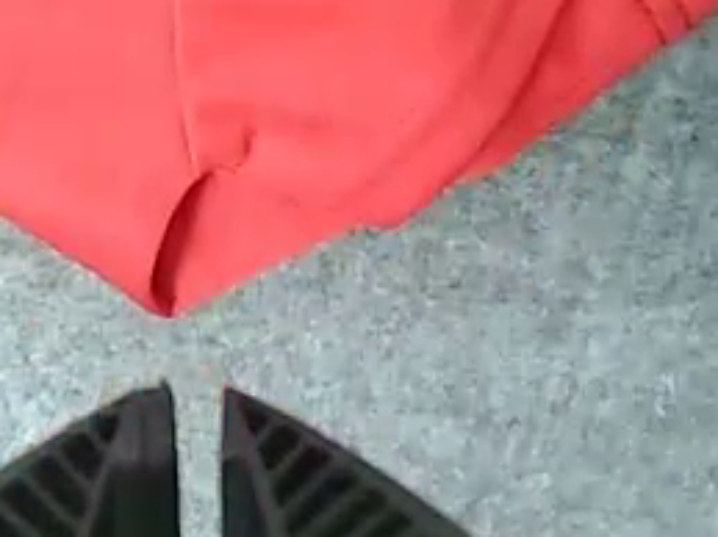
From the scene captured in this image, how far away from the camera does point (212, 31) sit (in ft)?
0.757

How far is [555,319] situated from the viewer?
0.268 metres

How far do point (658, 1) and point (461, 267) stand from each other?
2.64 inches

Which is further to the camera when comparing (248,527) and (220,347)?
(220,347)

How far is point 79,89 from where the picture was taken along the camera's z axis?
0.777 feet

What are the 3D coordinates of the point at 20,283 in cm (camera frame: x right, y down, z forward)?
(-7.6, 0.4, 27.8)

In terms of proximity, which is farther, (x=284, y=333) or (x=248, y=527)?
(x=284, y=333)

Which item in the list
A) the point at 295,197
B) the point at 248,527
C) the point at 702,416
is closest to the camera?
the point at 248,527

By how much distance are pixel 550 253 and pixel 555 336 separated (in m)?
0.018

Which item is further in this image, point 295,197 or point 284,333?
point 284,333

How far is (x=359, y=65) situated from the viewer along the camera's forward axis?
233mm

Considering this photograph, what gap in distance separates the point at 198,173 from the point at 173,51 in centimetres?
2.4

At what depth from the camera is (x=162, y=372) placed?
27.7 cm

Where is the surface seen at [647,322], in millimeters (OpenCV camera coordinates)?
(59, 11, 267)

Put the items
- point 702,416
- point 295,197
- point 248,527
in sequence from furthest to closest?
point 702,416 > point 295,197 > point 248,527

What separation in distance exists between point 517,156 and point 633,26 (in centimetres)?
3.5

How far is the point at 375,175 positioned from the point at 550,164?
0.046 meters

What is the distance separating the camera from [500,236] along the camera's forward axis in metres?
0.268

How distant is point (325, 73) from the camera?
0.233 metres

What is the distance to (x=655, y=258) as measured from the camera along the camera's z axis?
26.6cm

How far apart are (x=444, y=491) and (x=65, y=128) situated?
0.112 metres

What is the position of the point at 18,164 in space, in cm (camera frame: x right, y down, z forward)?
(-6.7, -2.1, 24.2)

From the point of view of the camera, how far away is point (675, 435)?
0.880 ft
